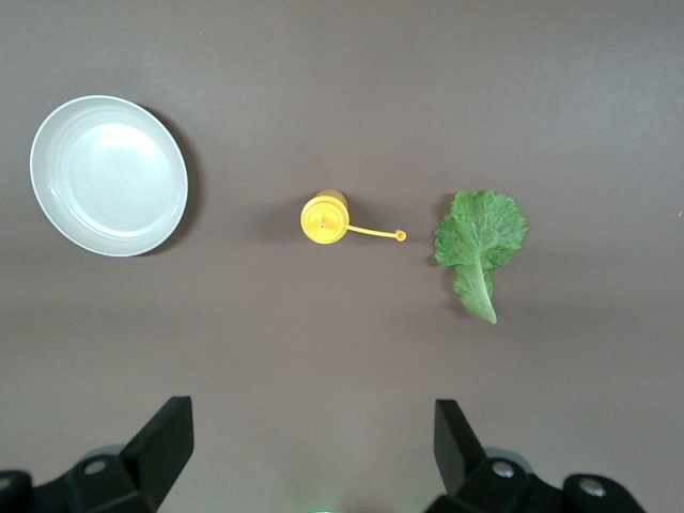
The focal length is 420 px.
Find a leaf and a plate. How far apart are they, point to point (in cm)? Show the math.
Leaf: pixel (483, 230), depth: about 52.8 cm
Plate: pixel (108, 166), depth: about 52.9 cm
Difference in the image plane: about 48.9 cm
Depth difference = 52.9 - 52.8 = 0.1 cm
Total distance = sqrt(difference in the image plane^2 + depth difference^2) = sqrt(48.9^2 + 0.1^2) = 48.9 cm
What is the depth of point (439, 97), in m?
0.510
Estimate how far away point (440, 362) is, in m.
0.595
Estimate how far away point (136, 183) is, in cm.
53.4
